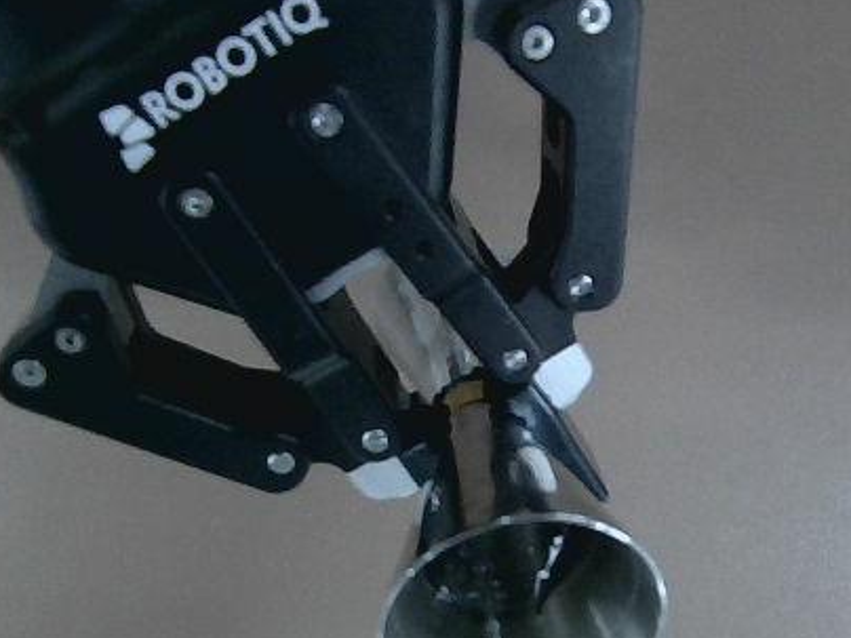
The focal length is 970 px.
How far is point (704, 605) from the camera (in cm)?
43.4
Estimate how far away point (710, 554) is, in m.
0.43
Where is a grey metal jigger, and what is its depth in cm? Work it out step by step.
Position in the image: (525, 609)
Opposite edges: (417, 529), (662, 614)
Apparent size = √((662 − 417)² + (614 − 529)²) = 259 px
Real size ≈ 4.4 cm
Depth = focal length × real size / apparent size = 970 × 4.4 / 259 = 16.5 cm
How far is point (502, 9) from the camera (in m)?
0.17
